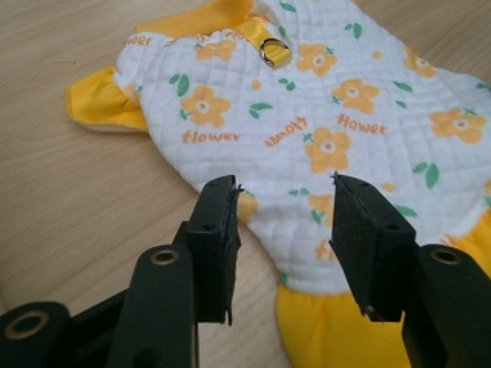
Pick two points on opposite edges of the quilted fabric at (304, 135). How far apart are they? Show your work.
Actual size ≈ 24.1 cm
Endpoints: (132, 35), (468, 230)
Size in the image = √((468 - 132)² + (230 - 35)²) = 388 px
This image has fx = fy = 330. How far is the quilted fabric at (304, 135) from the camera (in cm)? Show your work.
Distance = focal length · actual size / size in the image = 330 · 24.1 / 388 = 20.5 cm
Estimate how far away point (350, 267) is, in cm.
8.9
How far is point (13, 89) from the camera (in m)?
0.23
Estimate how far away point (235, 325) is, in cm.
15.3
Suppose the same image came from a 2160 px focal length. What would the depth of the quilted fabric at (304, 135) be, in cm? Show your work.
Distance = focal length · actual size / size in the image = 2160 · 24.1 / 388 = 134.2 cm
